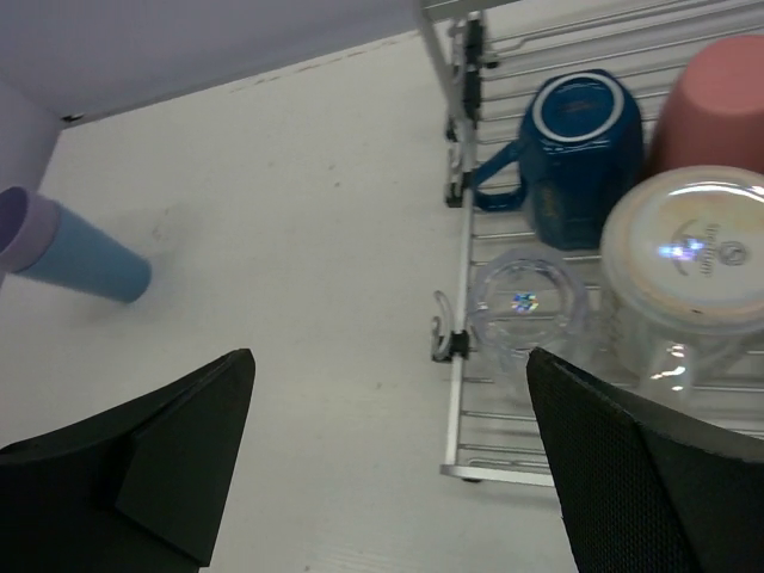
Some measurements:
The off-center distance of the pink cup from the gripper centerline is 17 cm to the right.
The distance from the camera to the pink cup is 24 cm.
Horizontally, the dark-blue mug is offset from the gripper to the right.
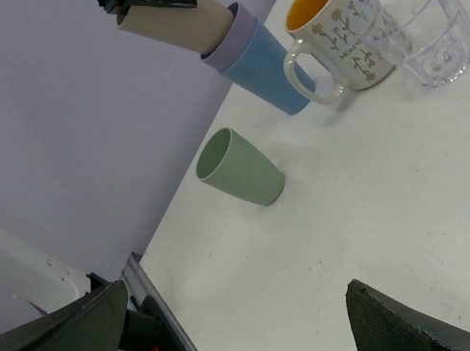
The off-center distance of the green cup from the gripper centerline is 1 cm to the left.
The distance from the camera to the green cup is 46 cm.
